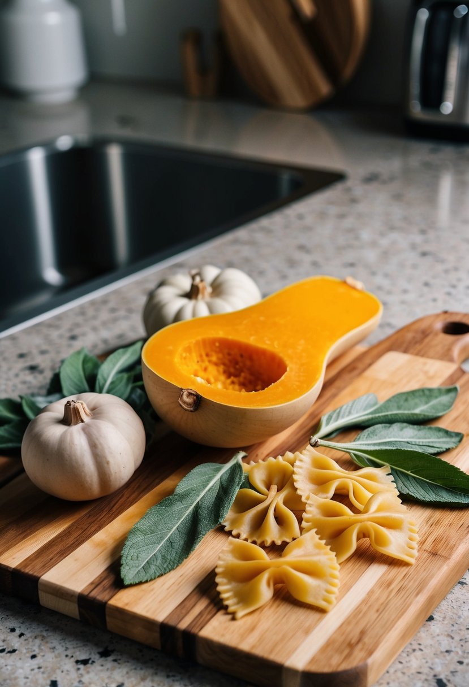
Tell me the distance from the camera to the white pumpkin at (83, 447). 78.5 cm
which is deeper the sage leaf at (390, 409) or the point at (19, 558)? the sage leaf at (390, 409)
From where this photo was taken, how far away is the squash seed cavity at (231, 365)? 88.5 cm
